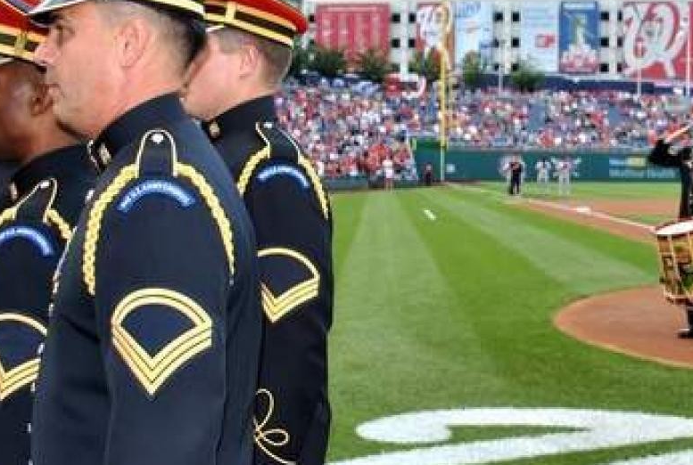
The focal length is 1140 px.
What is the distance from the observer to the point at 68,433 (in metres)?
2.62

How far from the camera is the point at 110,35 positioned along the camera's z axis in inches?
108

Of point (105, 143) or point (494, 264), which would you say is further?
point (494, 264)

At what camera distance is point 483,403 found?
887cm

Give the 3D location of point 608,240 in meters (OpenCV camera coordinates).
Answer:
(5.36, 0.18, 22.98)

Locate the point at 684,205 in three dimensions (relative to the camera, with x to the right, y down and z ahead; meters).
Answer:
(3.72, -0.30, 12.27)

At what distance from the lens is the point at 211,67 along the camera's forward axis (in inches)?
157

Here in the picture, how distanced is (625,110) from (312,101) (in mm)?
25252

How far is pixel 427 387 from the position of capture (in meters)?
9.57

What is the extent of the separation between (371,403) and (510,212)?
23.2 m

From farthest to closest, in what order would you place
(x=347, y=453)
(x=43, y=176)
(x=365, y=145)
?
(x=365, y=145)
(x=347, y=453)
(x=43, y=176)

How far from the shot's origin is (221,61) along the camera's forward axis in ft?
13.2

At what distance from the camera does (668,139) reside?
12.4m

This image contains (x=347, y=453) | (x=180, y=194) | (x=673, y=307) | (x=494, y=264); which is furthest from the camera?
(x=494, y=264)

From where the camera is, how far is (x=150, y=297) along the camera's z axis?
2435mm

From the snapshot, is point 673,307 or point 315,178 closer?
point 315,178

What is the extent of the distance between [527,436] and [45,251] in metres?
5.28

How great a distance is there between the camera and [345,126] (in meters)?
60.8

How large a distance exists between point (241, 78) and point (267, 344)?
988 mm

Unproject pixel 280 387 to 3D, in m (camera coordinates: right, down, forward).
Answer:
(-0.20, 0.48, 3.60)

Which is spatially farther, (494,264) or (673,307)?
(494,264)

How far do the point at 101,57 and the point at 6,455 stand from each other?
103 centimetres

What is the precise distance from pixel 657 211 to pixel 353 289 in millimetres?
18772
